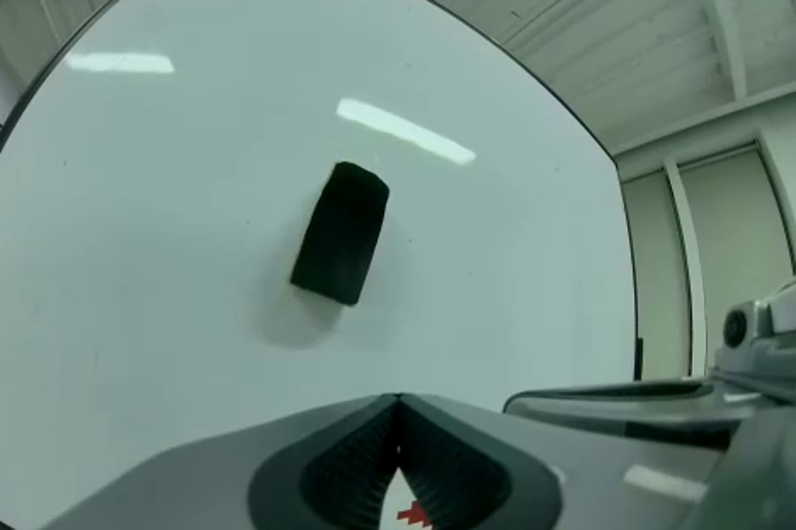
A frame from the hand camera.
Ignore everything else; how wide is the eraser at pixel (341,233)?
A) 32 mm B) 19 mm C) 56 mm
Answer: C
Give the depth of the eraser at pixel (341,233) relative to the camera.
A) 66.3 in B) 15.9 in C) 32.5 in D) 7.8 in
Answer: D
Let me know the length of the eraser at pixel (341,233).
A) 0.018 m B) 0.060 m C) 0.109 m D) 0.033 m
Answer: C
